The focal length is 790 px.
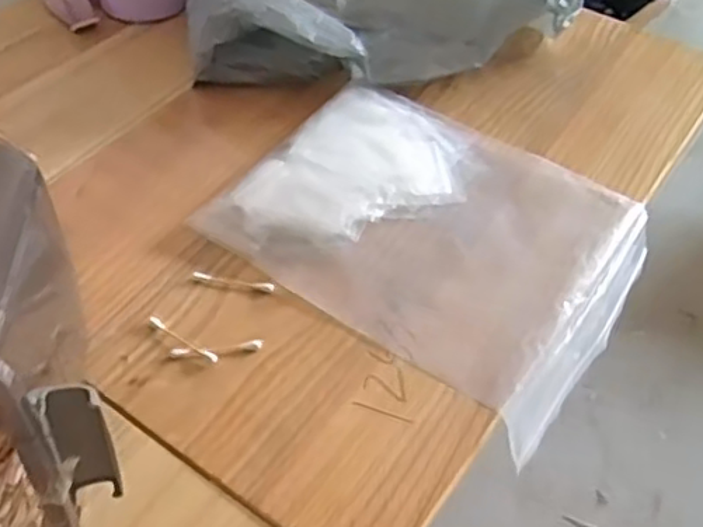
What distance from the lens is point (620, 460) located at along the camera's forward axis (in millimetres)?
1183

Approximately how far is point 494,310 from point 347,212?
0.536 feet

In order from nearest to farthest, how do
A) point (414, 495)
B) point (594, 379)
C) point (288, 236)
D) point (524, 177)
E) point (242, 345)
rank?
point (414, 495) → point (242, 345) → point (288, 236) → point (524, 177) → point (594, 379)

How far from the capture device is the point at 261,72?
0.877 m

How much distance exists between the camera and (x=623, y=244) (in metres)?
0.767

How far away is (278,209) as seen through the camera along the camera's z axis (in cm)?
72.8

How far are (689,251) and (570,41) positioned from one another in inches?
28.92

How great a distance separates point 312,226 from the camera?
2.381 feet

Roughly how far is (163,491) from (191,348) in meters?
0.120

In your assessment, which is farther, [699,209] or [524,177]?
[699,209]

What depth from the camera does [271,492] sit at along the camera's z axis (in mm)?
564

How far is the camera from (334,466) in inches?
22.90

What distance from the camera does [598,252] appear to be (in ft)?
2.439

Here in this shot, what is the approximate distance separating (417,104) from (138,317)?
39.6cm

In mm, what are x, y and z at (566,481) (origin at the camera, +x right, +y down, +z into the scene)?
(314, 320, 1161)

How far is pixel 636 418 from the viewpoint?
1.222 m

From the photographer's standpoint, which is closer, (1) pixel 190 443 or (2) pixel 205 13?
(1) pixel 190 443

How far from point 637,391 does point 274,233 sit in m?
0.773

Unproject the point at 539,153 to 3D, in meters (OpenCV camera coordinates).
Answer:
(0.197, -0.116, 0.832)

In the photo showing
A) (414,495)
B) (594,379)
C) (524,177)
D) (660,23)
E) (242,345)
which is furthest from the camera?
(660,23)

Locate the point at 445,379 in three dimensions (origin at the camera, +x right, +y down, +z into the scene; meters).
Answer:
(0.076, 0.093, 0.639)

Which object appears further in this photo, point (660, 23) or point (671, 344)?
point (660, 23)

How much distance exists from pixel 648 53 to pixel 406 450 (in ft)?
2.069
